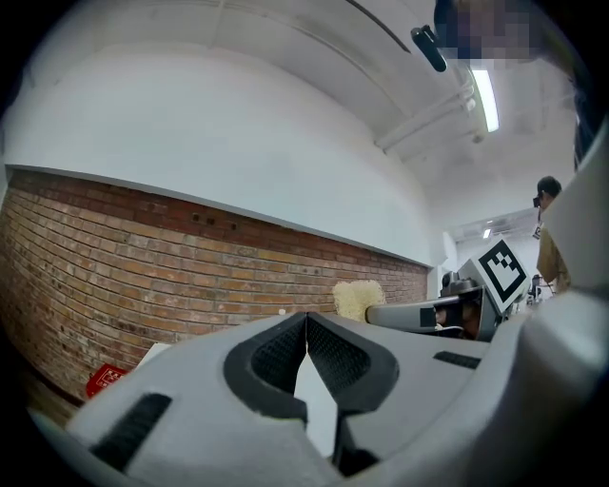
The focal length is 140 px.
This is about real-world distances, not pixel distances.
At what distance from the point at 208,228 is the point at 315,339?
0.736 metres

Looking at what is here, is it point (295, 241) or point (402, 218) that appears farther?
point (402, 218)

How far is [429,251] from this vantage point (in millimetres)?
1943

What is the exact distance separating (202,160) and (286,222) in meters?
0.508

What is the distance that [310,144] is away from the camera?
35.16 inches

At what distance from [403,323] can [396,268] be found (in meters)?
1.676

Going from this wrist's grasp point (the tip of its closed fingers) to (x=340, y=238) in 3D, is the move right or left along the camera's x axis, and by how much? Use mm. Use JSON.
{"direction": "right", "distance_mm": 223}

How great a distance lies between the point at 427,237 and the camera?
77.96 inches

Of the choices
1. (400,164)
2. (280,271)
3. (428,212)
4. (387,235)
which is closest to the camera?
(280,271)

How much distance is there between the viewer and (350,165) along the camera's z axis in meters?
1.086

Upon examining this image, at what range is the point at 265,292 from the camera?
2.386ft

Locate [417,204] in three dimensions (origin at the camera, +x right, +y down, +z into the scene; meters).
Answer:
(1.800, -0.610, 1.918)

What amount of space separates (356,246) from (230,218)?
947 millimetres

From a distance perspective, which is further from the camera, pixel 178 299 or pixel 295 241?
pixel 295 241

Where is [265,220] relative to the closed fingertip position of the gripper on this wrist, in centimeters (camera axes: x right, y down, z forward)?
(-20.9, -16.9, 60.0)

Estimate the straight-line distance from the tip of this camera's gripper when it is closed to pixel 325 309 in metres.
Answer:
0.894

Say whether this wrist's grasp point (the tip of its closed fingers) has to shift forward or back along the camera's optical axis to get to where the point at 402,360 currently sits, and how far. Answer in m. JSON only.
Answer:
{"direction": "back", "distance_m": 0.067}

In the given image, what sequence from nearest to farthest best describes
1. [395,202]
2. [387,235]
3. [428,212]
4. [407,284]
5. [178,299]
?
[178,299], [387,235], [395,202], [407,284], [428,212]

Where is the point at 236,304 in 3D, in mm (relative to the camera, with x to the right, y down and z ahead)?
(-336, 306, 640)

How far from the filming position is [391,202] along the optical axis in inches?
54.12

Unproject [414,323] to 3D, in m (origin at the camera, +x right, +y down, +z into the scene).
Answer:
(0.111, 0.082, 0.113)

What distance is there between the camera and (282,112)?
0.815 meters

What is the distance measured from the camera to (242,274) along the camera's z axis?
2.237 ft

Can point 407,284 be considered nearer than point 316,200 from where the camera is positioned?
No

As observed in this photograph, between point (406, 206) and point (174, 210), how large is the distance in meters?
2.250

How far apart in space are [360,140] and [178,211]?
1.720m

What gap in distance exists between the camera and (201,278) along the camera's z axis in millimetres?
580
